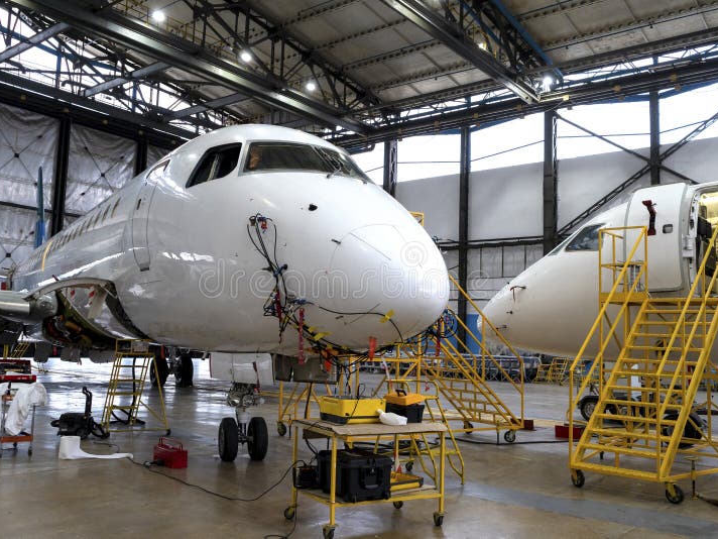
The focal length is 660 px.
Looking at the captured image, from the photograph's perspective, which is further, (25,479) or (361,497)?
(25,479)

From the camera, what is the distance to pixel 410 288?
20.2 feet

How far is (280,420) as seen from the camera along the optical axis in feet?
39.6

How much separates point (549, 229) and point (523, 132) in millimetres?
5040

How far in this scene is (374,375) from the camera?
3407 cm

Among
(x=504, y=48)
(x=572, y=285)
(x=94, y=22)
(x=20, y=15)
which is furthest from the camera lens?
(x=20, y=15)

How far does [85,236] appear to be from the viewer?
10.7 meters

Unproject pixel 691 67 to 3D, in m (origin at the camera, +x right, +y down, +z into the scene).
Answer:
(10.71, -6.52, 21.54)

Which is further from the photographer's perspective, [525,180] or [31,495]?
[525,180]

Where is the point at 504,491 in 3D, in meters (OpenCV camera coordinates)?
(1.65, 2.51, 7.55)

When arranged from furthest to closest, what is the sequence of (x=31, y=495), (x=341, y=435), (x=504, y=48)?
(x=504, y=48)
(x=31, y=495)
(x=341, y=435)

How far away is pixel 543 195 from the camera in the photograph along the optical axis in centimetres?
2998

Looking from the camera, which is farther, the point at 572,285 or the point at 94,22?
the point at 94,22

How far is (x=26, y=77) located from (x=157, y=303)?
25064 millimetres

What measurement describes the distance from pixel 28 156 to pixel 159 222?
82.0 ft

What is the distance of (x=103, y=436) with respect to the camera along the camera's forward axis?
415 inches

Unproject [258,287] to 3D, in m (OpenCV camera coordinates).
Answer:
(-0.99, 0.17, 6.52)

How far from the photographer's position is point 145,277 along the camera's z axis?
794 centimetres

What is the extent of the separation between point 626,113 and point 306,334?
25.7 meters

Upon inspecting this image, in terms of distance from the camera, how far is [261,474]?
26.4 ft

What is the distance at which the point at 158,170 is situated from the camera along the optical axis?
875 centimetres

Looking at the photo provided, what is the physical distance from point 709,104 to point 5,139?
95.0 feet

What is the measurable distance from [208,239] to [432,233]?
1108 inches
